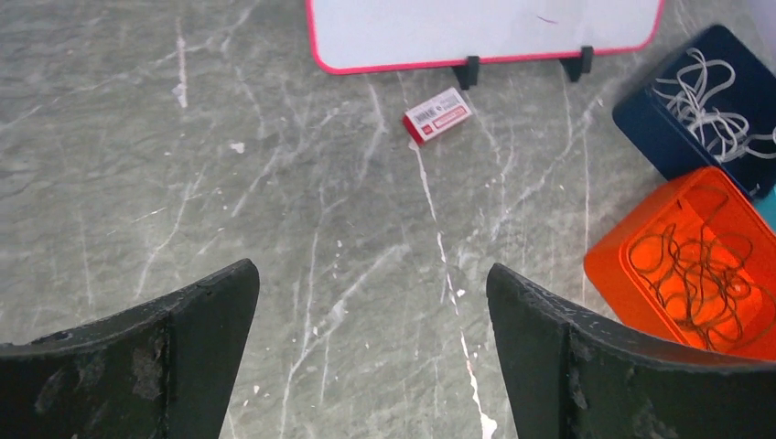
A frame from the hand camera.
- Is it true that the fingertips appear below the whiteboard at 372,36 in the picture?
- Yes.
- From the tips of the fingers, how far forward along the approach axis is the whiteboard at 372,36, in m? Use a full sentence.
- The along-axis distance from the fingertips to the whiteboard at 372,36 works out to 0.319 m.
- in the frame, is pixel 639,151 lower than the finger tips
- No.
